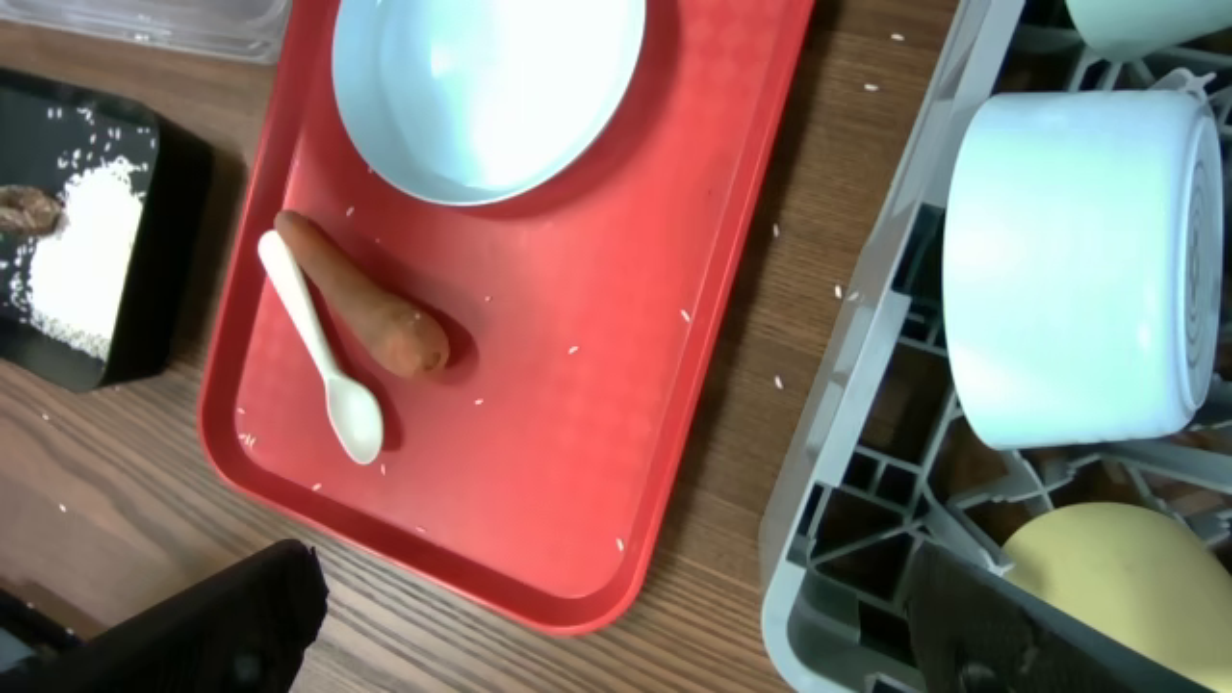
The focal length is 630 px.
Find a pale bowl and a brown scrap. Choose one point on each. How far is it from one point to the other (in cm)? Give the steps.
Pale bowl: at (1069, 270), depth: about 15.8 cm
Brown scrap: at (27, 208), depth: about 42.7 cm
Offset in the image plane: about 52.4 cm
Depth offset = 42.7 - 15.8 = 26.9 cm
Distance = sqrt(offset in the image plane^2 + depth offset^2) = sqrt(52.4^2 + 26.9^2) = 58.9 cm
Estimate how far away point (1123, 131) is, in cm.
16.0
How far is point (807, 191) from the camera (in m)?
0.30
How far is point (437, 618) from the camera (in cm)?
35.8
